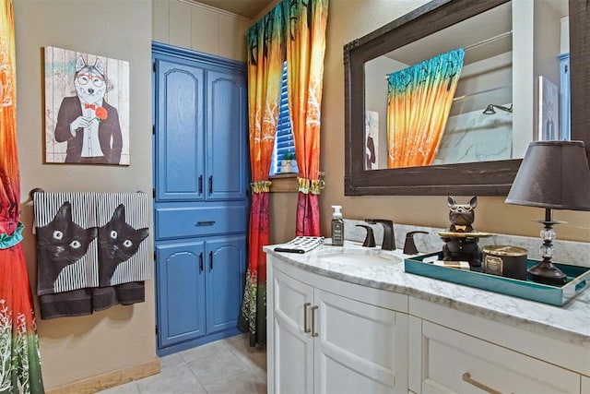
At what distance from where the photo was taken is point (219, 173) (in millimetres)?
2600

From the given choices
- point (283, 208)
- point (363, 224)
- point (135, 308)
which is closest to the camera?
point (363, 224)

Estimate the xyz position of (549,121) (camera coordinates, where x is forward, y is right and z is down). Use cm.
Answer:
(111, 87, -26)

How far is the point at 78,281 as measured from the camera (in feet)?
5.88

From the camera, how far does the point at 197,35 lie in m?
2.53

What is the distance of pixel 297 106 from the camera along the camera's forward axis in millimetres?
2088

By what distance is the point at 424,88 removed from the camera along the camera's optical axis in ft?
4.95

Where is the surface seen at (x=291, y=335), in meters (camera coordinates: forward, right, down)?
(1.45, -0.01, 0.62)

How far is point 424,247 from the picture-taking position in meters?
1.47

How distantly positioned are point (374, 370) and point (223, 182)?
189cm

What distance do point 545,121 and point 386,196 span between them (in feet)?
2.40

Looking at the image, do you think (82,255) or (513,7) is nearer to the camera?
(513,7)

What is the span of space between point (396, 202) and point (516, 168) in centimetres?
56

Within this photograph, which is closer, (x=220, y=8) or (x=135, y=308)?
(x=135, y=308)

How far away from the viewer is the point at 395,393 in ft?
3.33

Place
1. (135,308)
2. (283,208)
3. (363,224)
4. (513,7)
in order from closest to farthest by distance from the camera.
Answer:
1. (513,7)
2. (363,224)
3. (135,308)
4. (283,208)

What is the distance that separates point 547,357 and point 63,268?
2073 mm

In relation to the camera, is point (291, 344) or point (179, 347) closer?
point (291, 344)

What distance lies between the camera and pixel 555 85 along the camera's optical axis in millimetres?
1098

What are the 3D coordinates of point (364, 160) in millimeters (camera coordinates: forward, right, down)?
(1792, 382, -203)

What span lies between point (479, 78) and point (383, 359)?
112cm

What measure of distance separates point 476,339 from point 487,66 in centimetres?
103

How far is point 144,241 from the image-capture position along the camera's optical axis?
2.00 metres
